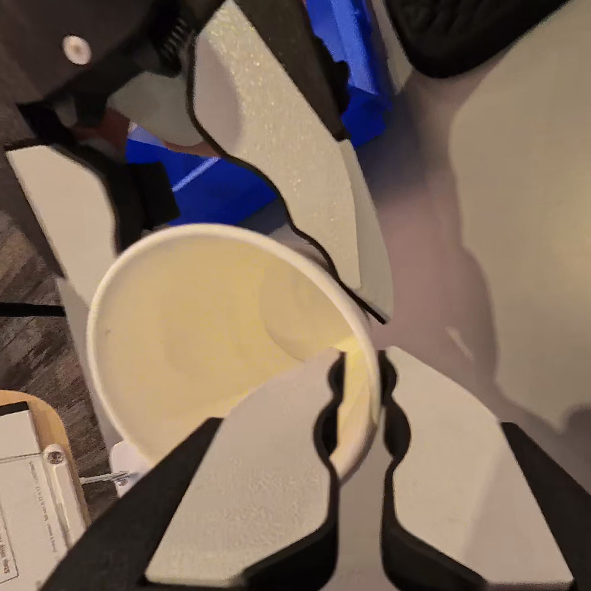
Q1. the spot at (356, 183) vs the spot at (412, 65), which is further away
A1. spot at (412, 65)

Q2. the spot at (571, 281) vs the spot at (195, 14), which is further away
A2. spot at (571, 281)

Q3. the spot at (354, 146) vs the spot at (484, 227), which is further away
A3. spot at (354, 146)

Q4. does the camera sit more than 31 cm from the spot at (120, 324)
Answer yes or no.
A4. No.

